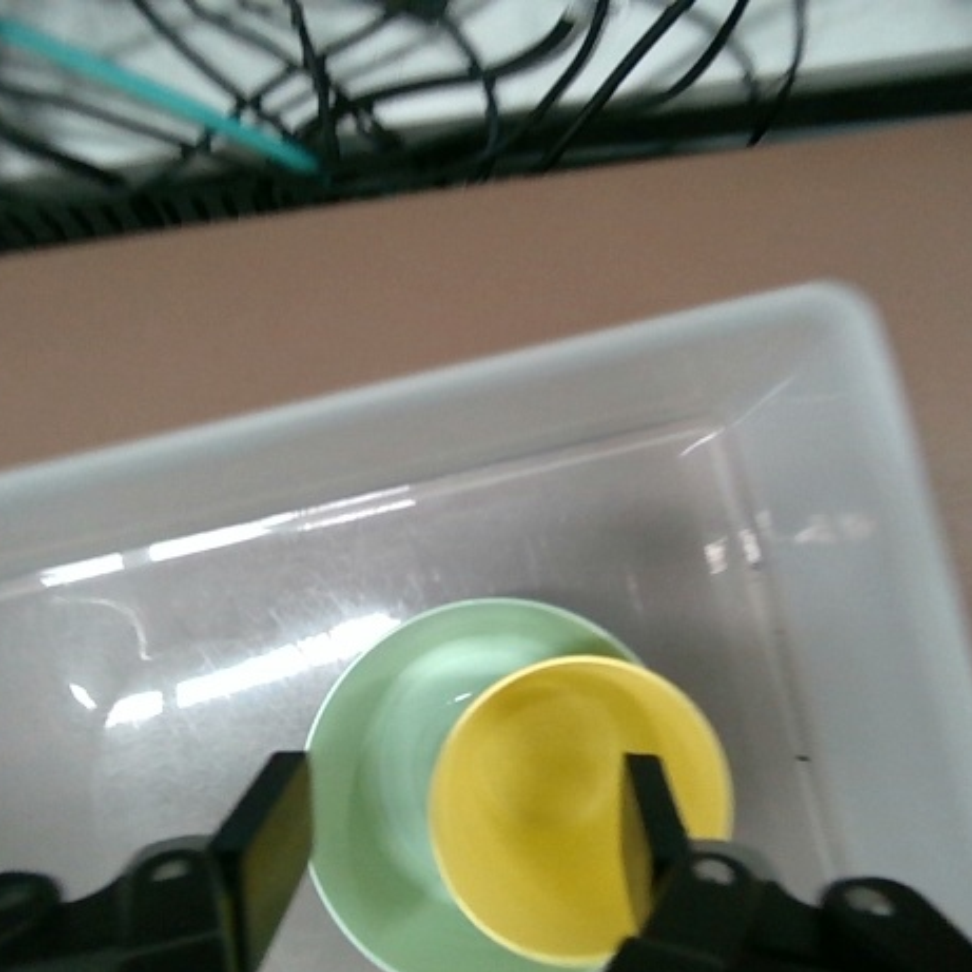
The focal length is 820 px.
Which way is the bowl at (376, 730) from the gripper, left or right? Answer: left
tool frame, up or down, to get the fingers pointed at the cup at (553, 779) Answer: down
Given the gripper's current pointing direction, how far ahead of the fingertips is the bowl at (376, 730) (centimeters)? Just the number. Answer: 13
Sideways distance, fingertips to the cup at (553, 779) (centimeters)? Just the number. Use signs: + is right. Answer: +2
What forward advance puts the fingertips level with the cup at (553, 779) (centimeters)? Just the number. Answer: 9
